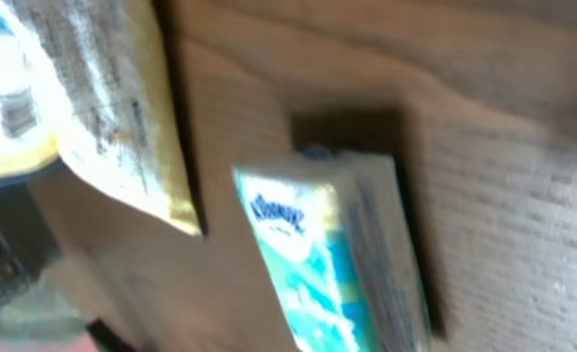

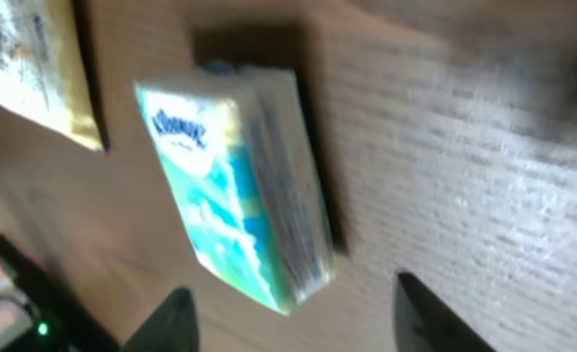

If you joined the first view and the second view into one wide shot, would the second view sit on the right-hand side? Yes
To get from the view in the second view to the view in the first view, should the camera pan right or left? Left
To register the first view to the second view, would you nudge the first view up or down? Up
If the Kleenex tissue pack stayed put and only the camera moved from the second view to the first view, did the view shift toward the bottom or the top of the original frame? The top
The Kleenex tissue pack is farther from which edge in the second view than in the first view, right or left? Right
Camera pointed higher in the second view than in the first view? No
